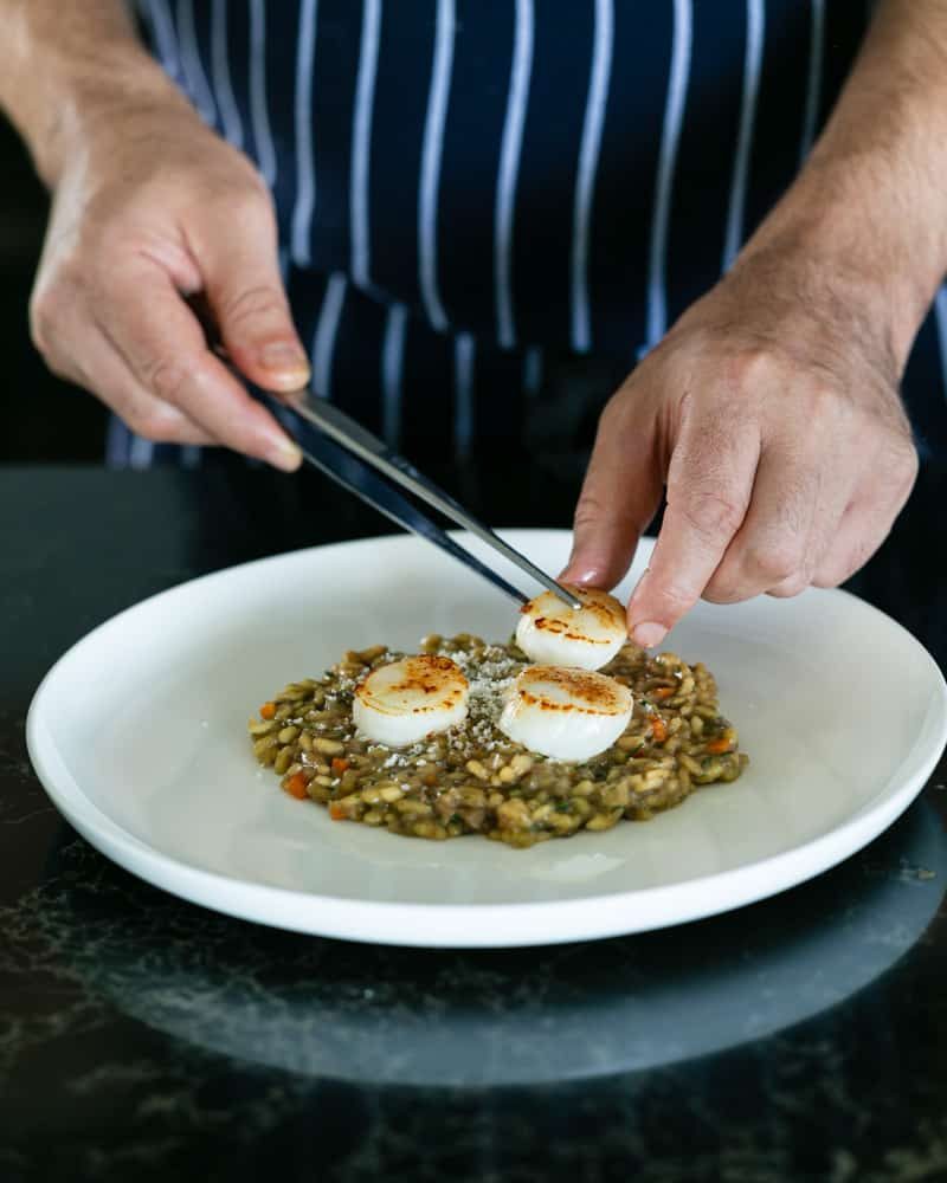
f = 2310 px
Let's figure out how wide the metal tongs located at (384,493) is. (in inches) 0.7 inches wide.
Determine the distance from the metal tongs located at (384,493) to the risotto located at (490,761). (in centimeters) Straight line: 17.2 centimeters.
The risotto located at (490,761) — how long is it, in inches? 5.1 inches, roughly.
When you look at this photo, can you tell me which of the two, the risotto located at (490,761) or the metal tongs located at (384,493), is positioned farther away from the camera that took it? Looks like the metal tongs.
